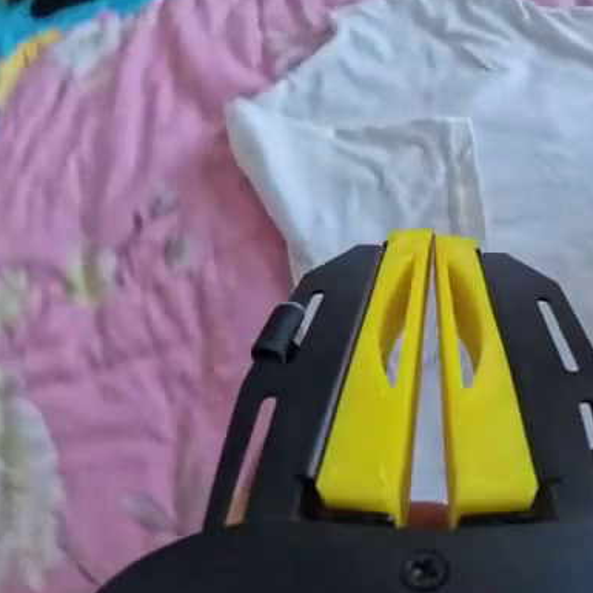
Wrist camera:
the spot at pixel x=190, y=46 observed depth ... 417 mm
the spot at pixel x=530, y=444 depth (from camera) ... 63 mm
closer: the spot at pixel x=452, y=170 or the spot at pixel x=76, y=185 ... The spot at pixel x=452, y=170
